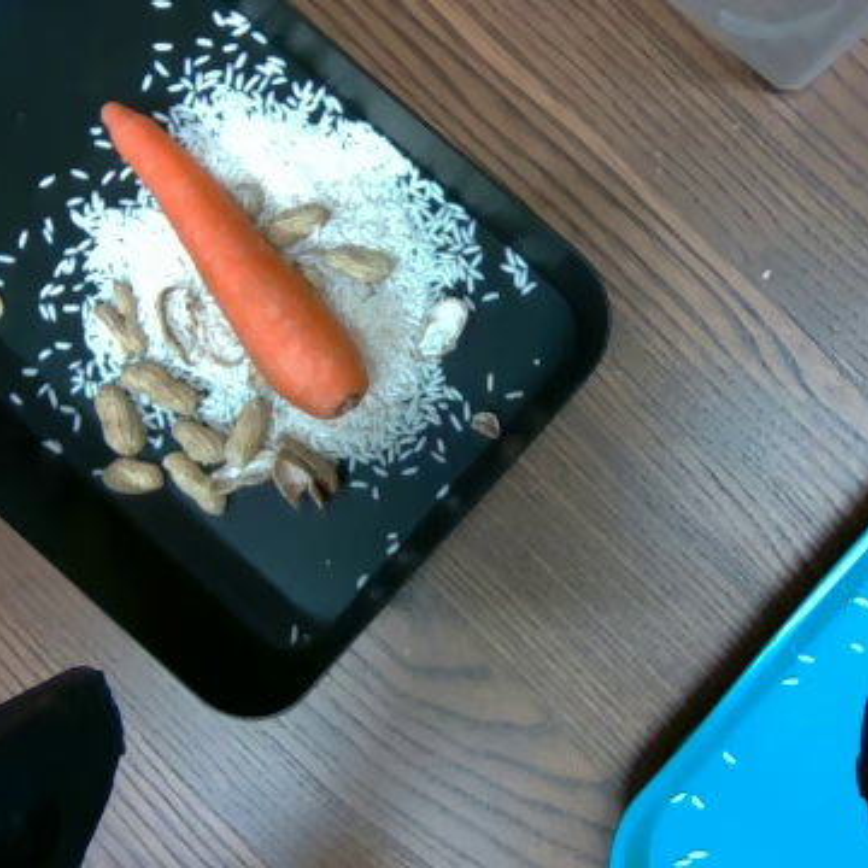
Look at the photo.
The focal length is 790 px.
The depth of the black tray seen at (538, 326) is 268 millimeters.
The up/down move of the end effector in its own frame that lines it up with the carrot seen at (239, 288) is 7 millimeters up.
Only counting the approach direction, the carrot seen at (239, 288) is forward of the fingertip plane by 165 millimeters.
